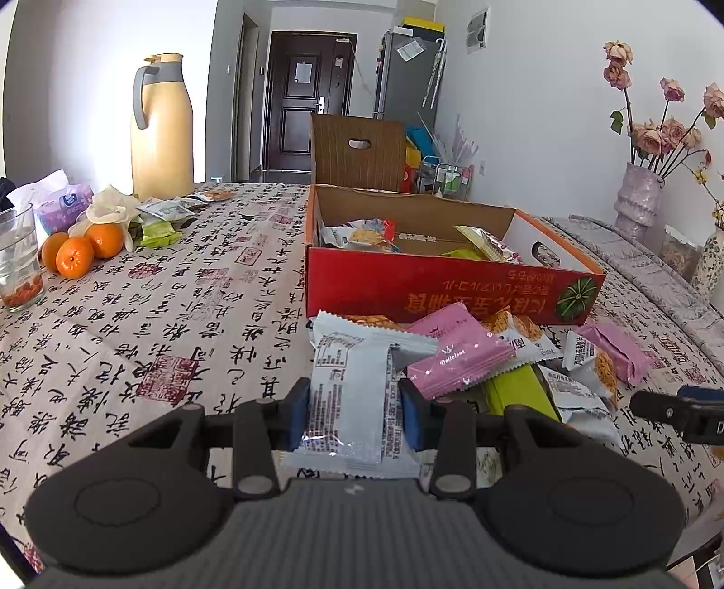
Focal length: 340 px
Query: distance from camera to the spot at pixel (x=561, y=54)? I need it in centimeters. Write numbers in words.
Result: Ninety-six centimetres.
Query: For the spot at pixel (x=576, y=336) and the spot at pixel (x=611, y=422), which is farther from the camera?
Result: The spot at pixel (x=576, y=336).
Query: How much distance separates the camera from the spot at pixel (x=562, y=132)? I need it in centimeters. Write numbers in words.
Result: One hundred nine centimetres.
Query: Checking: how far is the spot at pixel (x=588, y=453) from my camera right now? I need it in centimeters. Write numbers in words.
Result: Six centimetres.
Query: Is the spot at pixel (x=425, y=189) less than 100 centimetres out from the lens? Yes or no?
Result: No.
